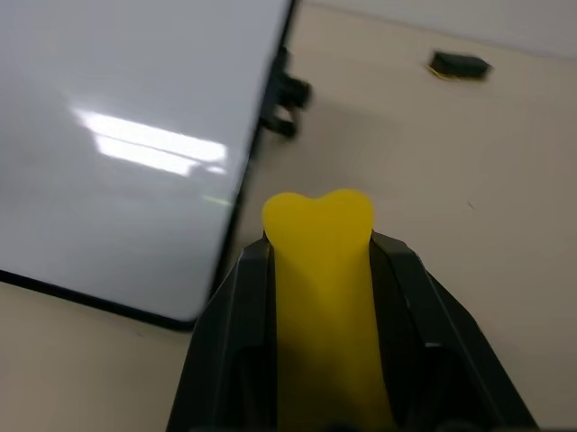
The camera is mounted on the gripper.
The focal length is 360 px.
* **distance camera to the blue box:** not found
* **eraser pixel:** 320,271
